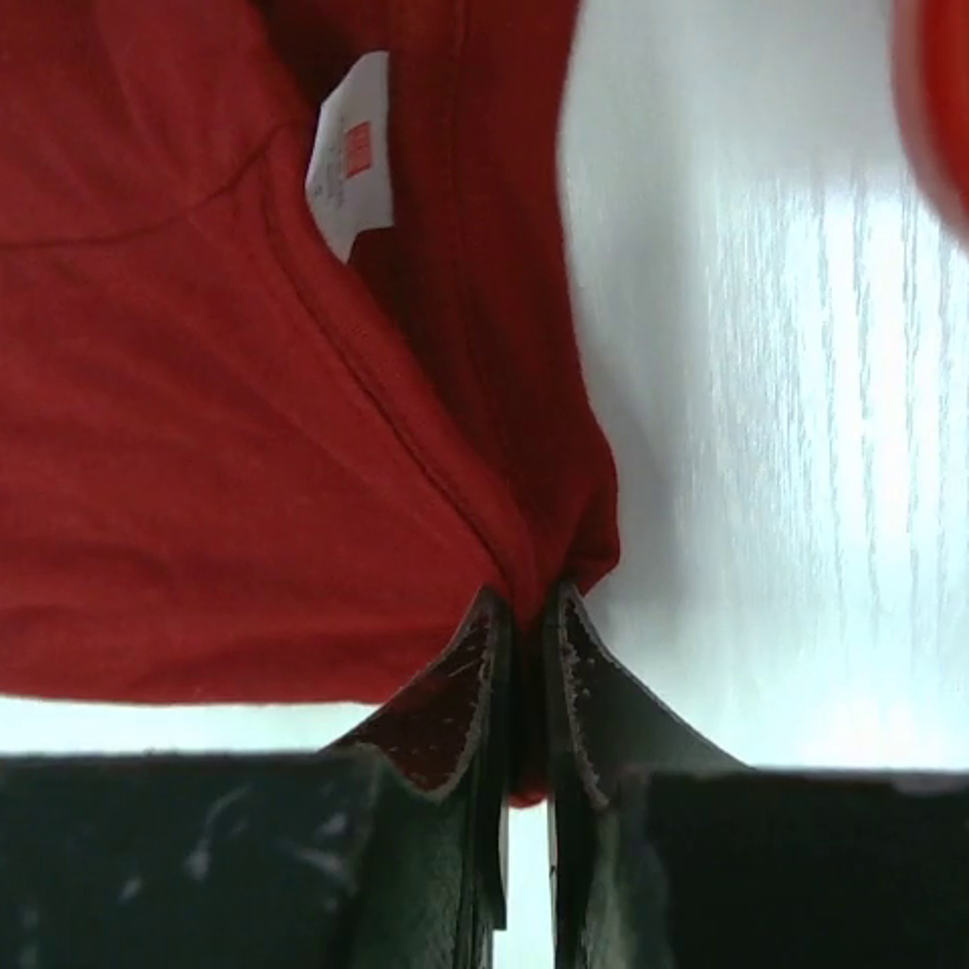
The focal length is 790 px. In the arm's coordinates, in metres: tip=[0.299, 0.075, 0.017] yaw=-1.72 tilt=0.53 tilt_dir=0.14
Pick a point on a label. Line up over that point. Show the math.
Label: pixel (354, 152)
Spot straight below the gripper: (540, 585)
Error right in the picture ~ -0.029 m
Error up in the picture ~ 0.078 m
Picture right, in the arm's axes = (cos(yaw), sin(yaw)) = (cos(-1.72), sin(-1.72)) = (-0.149, -0.989)
Picture up, in the arm's axes = (-sin(yaw), cos(yaw)) = (0.989, -0.149)
Move = error right * picture right + error up * picture up = -0.029 * (-0.149, -0.989) + 0.078 * (0.989, -0.149) = (0.081, 0.017) m
Target = tip + move = (0.299, 0.075) + (0.081, 0.017) = (0.380, 0.092) m
Distance to move = sqrt(0.081**2 + 0.017**2) = 0.083 m
Lined up before the move (within 0.02 m)? 0.083 >= 0.02, so no
